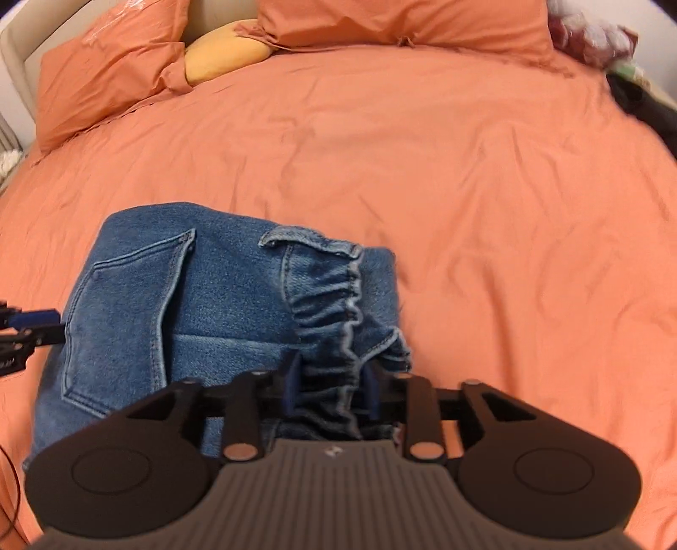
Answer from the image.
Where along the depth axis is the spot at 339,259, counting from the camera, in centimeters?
15 cm or so.
